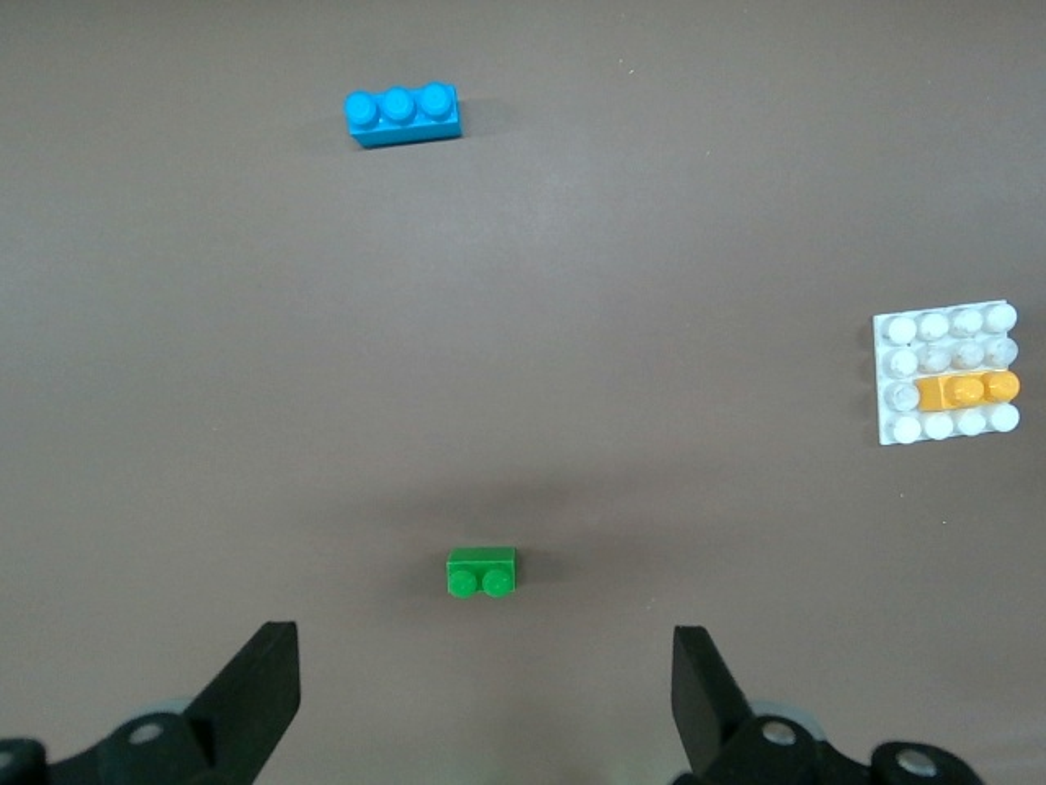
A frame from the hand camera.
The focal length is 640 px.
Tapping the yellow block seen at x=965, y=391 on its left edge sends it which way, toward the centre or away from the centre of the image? away from the centre
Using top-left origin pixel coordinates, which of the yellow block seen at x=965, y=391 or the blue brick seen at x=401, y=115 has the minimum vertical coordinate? the blue brick
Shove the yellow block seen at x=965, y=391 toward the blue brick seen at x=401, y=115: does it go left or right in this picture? left
